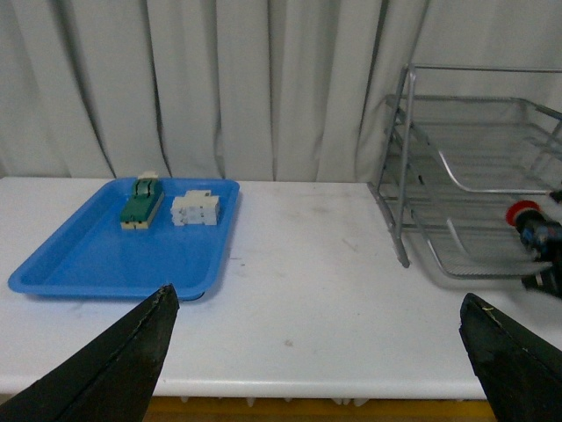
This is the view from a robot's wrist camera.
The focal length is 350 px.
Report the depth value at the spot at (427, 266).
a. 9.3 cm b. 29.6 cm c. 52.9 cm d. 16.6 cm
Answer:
c
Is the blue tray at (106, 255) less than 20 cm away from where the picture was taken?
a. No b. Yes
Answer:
a
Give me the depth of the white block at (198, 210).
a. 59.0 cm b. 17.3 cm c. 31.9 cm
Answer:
a
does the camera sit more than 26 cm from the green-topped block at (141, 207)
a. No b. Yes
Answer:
b
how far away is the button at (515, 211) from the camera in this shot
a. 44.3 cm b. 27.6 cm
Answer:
a
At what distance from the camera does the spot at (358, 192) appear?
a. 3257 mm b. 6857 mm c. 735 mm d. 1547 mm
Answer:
c
